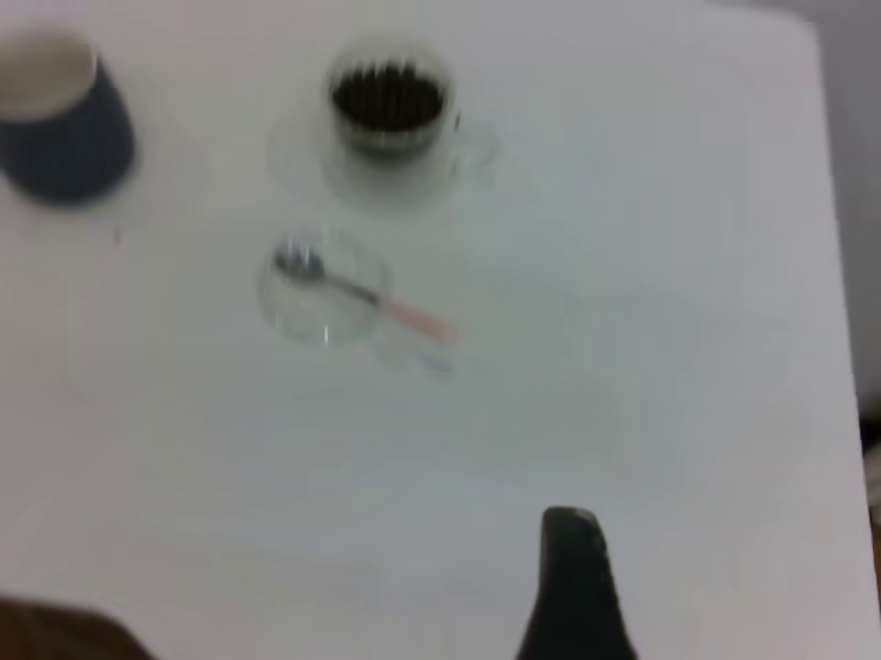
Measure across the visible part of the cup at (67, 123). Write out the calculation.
Real size ≈ 11.2 cm
Endpoints: (67, 32), (67, 204)
Apparent size = 204 - 32 = 172 px
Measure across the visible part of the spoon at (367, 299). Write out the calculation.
Real size ≈ 13.5 cm
Endpoints: (278, 251), (449, 344)
Apparent size = sqrt((449 - 278)^2 + (344 - 251)^2) = 195 px
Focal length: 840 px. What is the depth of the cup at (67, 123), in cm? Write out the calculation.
Depth = focal length * real size / apparent size = 840 * 11.2 / 172 = 54.7 cm
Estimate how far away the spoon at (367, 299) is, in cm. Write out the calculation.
Depth = focal length * real size / apparent size = 840 * 13.5 / 195 = 58.2 cm
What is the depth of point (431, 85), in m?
0.574
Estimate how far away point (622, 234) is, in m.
0.606
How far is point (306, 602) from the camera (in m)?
0.475
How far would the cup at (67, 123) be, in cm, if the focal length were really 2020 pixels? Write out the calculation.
Depth = focal length * real size / apparent size = 2020 * 11.2 / 172 = 131.5 cm
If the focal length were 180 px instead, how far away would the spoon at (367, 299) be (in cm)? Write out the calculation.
Depth = focal length * real size / apparent size = 180 * 13.5 / 195 = 12.5 cm
